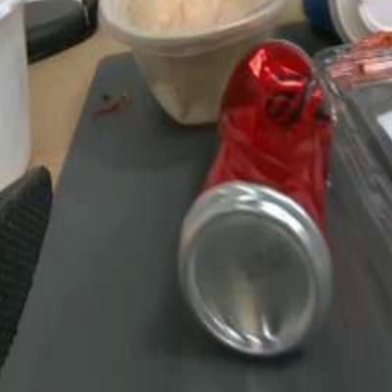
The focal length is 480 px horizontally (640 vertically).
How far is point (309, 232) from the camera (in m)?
0.156
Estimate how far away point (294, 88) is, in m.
0.247
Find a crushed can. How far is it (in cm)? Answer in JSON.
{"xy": [264, 198], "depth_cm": 15.6}
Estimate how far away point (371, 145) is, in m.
0.260
